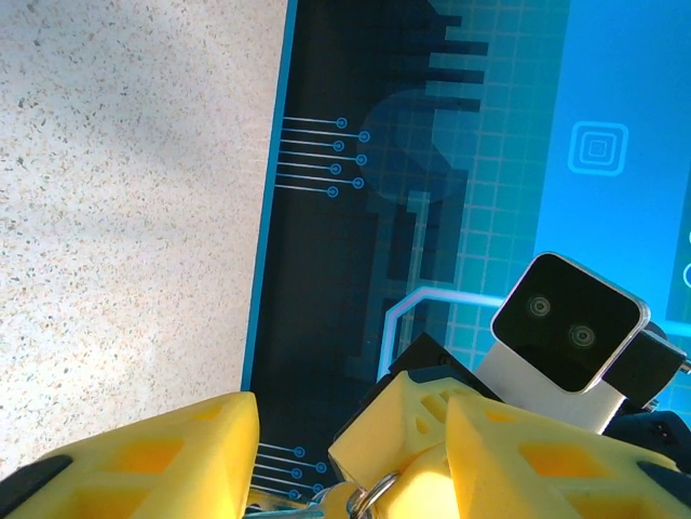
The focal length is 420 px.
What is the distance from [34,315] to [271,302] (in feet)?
1.449

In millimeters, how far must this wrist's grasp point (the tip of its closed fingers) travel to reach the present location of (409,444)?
19

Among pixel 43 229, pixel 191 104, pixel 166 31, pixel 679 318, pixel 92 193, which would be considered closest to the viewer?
pixel 43 229

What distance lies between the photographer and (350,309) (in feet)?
2.214

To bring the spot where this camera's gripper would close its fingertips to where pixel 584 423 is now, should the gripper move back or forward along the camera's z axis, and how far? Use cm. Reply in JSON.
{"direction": "forward", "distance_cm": 6.8}

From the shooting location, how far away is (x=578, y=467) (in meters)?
0.066

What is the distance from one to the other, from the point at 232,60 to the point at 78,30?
224mm

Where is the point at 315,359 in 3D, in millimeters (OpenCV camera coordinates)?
(-48, 163, 684)

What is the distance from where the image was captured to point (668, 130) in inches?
23.42

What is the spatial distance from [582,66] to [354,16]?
354 millimetres

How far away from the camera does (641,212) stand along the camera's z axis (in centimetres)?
60.2

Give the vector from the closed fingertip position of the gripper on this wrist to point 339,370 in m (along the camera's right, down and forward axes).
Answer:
(-0.011, 0.145, 0.586)

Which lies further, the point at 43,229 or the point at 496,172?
the point at 496,172

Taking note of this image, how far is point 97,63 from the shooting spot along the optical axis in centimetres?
28.3

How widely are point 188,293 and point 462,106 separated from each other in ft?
1.581

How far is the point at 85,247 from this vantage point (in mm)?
293

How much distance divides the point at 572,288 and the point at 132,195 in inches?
12.52

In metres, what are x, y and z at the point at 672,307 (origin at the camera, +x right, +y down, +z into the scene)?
(0.470, 0.070, 0.598)

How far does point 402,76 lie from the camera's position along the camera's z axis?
65.6 cm

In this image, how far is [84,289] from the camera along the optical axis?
29.7 cm

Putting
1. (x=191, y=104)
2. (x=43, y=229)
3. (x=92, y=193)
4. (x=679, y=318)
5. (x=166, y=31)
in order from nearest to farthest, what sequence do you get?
(x=43, y=229)
(x=92, y=193)
(x=166, y=31)
(x=191, y=104)
(x=679, y=318)

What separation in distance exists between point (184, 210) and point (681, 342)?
68.9 centimetres

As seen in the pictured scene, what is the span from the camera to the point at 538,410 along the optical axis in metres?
0.166

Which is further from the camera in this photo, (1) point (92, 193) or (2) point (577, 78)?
(2) point (577, 78)

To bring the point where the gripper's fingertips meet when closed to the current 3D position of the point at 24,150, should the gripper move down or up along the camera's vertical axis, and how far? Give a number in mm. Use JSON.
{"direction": "up", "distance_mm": 96}

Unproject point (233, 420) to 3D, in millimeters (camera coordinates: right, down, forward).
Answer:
(-20, 29, 76)
